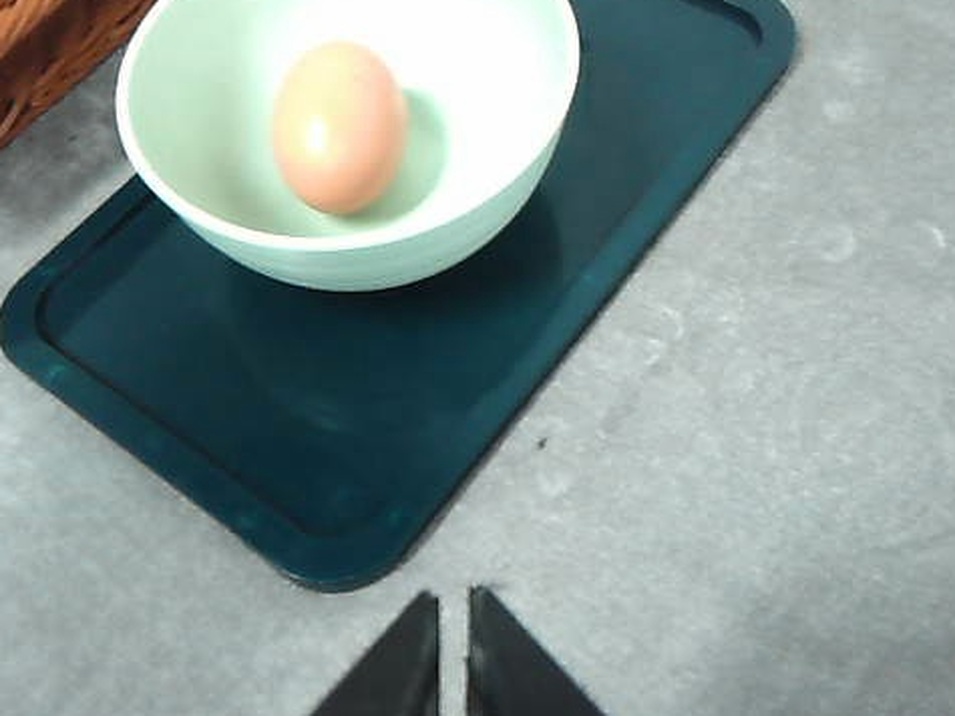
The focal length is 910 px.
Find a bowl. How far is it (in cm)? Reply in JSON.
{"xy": [449, 1], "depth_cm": 30.4}
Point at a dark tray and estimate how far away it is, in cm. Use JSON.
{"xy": [320, 419], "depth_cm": 27.6}
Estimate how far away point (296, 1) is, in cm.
30.6
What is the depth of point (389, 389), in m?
0.279
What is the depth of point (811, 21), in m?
0.337
